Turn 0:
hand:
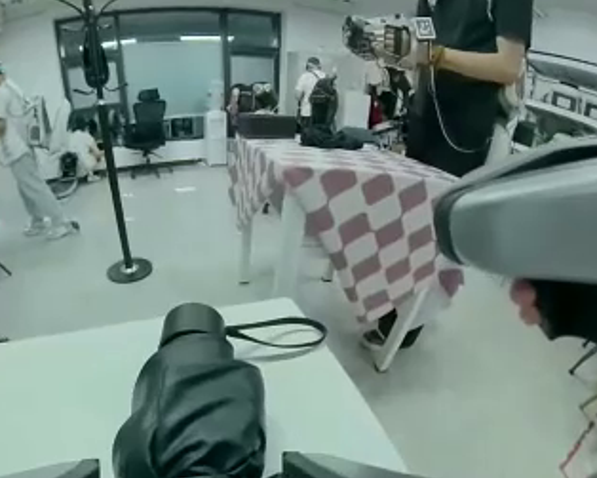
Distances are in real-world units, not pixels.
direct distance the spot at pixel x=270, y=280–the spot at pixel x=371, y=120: 4.72 m
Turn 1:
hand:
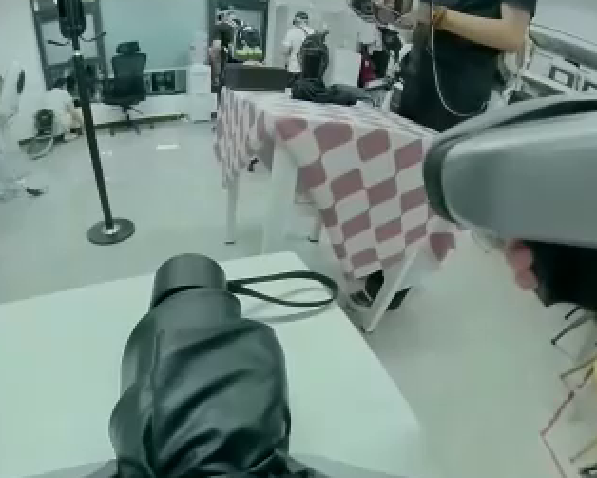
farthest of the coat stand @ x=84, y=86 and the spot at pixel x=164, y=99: The spot at pixel x=164, y=99
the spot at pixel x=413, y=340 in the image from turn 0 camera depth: 1.35 m
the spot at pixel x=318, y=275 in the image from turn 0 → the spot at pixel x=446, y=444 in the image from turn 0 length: 1.14 m
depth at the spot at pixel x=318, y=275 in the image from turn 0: 1.83 m
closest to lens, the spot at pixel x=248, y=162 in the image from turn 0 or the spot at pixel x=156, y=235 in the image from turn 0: The spot at pixel x=248, y=162 in the image from turn 0
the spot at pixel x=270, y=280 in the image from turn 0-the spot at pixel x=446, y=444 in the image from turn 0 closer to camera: The spot at pixel x=446, y=444 in the image from turn 0
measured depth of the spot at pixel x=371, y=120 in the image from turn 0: 5.50 m
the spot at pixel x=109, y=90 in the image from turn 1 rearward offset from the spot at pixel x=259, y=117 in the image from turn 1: 2.57 m
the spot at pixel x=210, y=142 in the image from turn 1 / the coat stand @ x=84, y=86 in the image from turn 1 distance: 2.29 m
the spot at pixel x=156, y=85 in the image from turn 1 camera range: 4.02 m
